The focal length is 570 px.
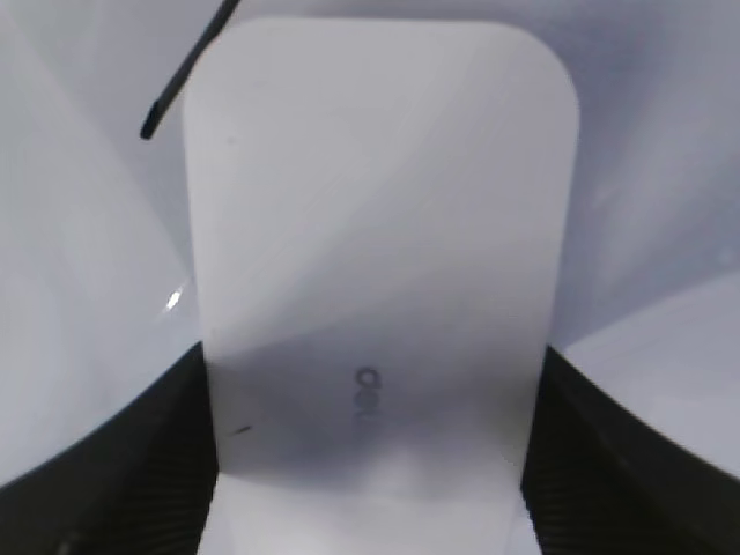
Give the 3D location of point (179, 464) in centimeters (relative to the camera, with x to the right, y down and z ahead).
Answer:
(-3.1, 3.3, 9.0)

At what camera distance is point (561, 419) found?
0.09m

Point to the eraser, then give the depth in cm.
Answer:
(375, 244), 9.1 cm

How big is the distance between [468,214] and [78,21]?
0.08 metres

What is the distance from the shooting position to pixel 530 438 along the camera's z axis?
105 millimetres

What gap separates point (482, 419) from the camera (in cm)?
10.2

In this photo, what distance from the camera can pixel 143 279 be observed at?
0.14 m

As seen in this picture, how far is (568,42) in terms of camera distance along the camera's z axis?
3.95 inches

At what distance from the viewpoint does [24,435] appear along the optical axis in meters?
0.16

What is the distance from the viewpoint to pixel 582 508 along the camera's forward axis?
8.4cm

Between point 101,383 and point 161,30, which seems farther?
point 101,383

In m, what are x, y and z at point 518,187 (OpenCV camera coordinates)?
(0.022, -0.011, 0.087)

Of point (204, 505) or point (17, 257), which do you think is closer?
point (204, 505)

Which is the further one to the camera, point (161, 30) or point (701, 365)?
point (701, 365)

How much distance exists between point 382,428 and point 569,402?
33 mm

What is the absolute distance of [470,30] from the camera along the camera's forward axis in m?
0.08

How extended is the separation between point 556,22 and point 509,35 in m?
0.03

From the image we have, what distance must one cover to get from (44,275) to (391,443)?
0.09 meters
